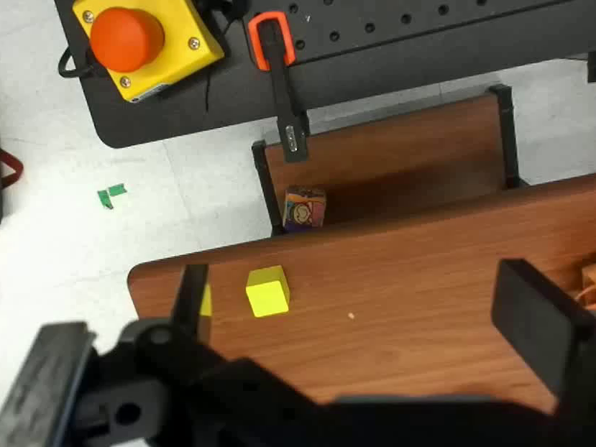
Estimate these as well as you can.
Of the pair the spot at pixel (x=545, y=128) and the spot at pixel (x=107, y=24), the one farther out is the spot at pixel (x=545, y=128).
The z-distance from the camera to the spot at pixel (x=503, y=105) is 108.3 cm.
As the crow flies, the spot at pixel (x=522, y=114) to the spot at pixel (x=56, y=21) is 101.1 cm.
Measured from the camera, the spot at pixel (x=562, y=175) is 119.1 cm away.
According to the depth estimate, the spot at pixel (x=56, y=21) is 110.1 cm from the camera.
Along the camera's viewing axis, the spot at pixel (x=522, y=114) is 115.2 cm out.
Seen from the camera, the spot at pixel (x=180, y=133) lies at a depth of 43.5 cm.
